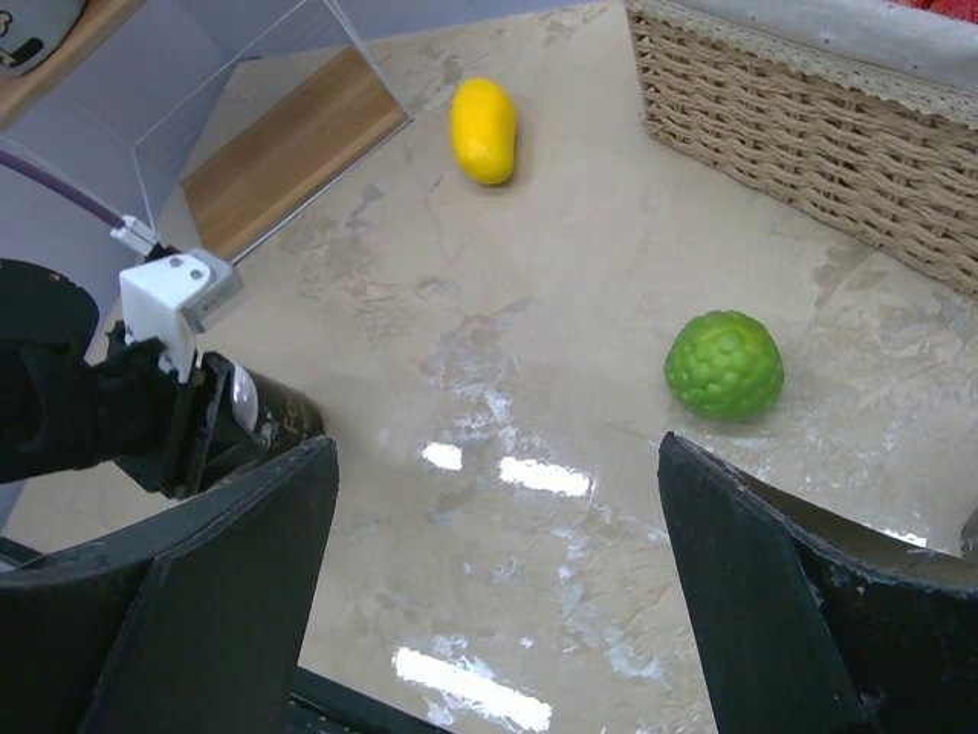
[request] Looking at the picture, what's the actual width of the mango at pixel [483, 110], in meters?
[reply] 0.062m
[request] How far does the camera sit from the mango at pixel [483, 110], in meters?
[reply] 0.561m
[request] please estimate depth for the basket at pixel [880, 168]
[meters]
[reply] 0.368m
